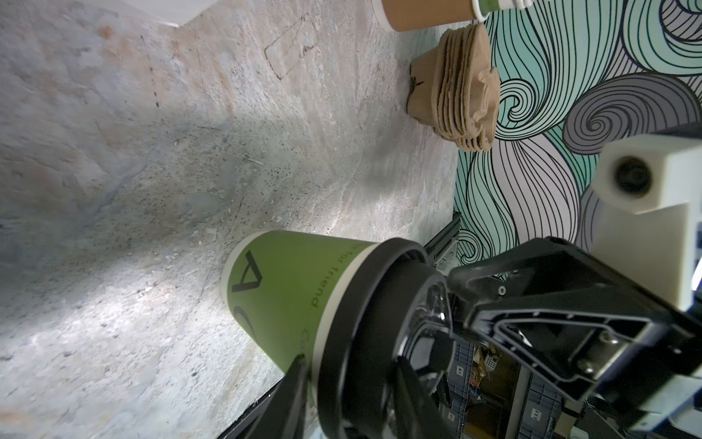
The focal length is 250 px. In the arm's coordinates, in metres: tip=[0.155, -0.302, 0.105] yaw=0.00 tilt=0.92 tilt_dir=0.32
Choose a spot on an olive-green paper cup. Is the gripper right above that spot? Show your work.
Olive-green paper cup: at (289, 289)
Going straight down, the gripper lands at: (283, 330)
Error right in the image: about 0.002 m
Error up in the image: about 0.019 m
Image right, in the arm's axes = (cos(yaw), sin(yaw)) = (cos(0.00), sin(0.00)) = (1.000, 0.000)
Image up, in the arm's axes = (-sin(yaw), cos(yaw)) = (0.000, 1.000)
Move = error right * image right + error up * image up = 0.002 * (1.000, 0.000) + 0.019 * (0.000, 1.000) = (0.002, 0.019) m
New position = tip + move = (0.155, -0.302) + (0.002, 0.019) = (0.157, -0.283) m
Distance to move = sqrt(0.002^2 + 0.019^2) = 0.019 m
Lined up (within 0.02 m)? 0.019 < 0.02, so yes
